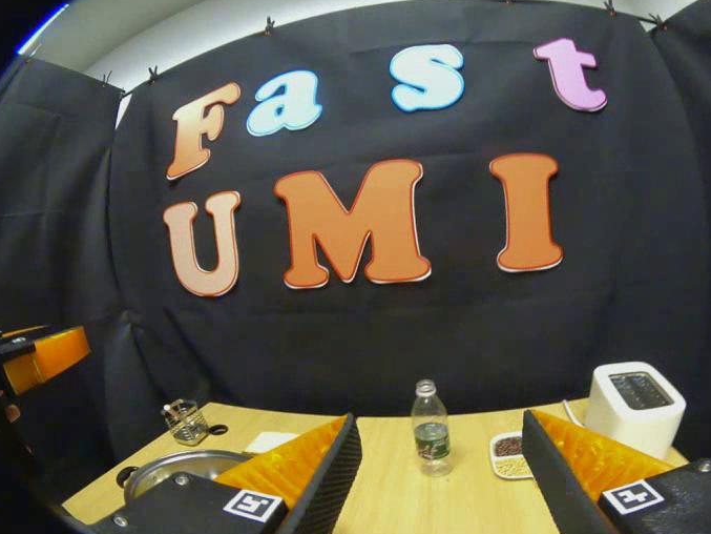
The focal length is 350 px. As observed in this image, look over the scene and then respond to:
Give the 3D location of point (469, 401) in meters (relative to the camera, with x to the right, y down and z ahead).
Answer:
(0.272, 0.386, 0.750)

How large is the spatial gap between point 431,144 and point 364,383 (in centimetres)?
67.0

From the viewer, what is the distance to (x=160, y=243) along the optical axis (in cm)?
90.8

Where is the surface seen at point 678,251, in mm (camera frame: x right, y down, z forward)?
(810, -50, 561)

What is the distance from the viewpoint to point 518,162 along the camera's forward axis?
2.158ft

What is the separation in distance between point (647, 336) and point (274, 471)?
92.6 cm

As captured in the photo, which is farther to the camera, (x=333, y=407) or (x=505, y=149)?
(x=333, y=407)

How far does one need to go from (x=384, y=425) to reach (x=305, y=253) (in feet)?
1.58

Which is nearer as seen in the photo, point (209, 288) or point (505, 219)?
point (505, 219)

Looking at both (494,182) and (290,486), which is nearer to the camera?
(290,486)

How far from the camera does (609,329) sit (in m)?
0.64

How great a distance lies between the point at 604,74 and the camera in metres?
0.59

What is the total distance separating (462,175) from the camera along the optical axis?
2.280ft

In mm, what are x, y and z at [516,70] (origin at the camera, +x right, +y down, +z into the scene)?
(369, -574, 646)

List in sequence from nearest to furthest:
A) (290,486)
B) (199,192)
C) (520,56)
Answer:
(290,486) → (520,56) → (199,192)

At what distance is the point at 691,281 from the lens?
0.55m

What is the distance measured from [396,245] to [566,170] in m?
0.45

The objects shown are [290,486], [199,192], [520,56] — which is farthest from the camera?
[199,192]

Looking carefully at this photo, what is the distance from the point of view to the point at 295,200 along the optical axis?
77.9 centimetres

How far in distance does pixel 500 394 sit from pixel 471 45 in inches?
40.98

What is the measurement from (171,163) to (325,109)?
0.52 meters

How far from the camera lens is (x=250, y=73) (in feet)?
2.69

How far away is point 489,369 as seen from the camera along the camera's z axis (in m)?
0.73
